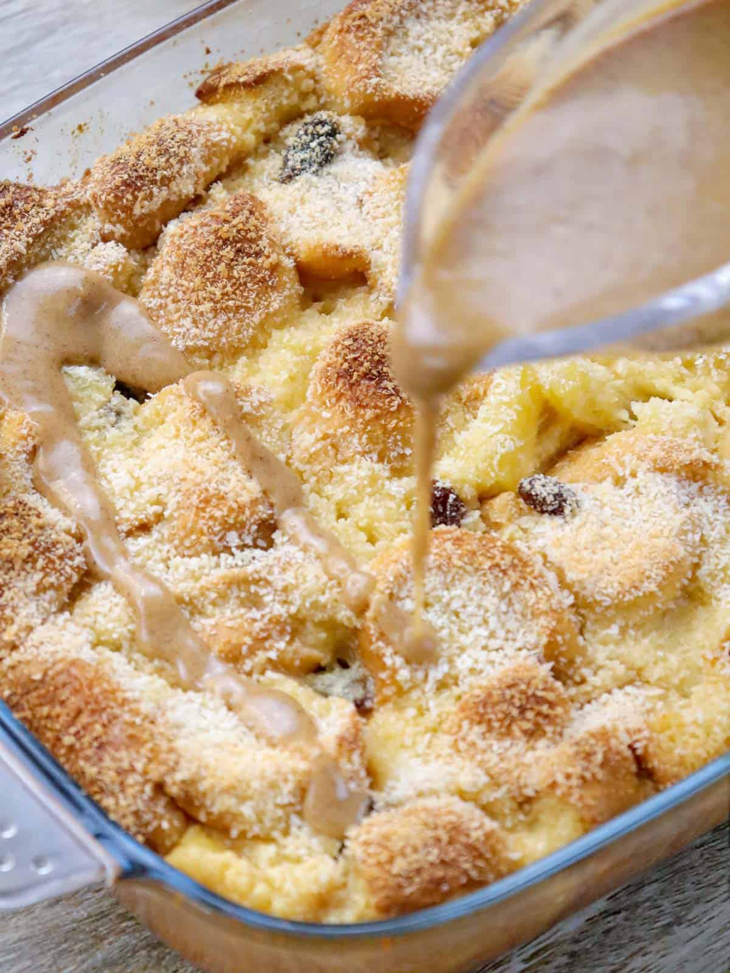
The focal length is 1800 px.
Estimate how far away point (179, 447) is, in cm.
39.5
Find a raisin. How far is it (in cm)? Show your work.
Pixel: (311, 147)
Endpoints: (282, 182), (333, 120)
Size in the image = √((333 − 282)² + (182 − 120)²) = 80 px
Real size ≈ 2.0 cm
Distance = focal length × real size ÷ size in the image = 1800 × 2.0 ÷ 80 = 45.0 cm
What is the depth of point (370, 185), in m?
0.44
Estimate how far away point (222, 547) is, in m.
0.39
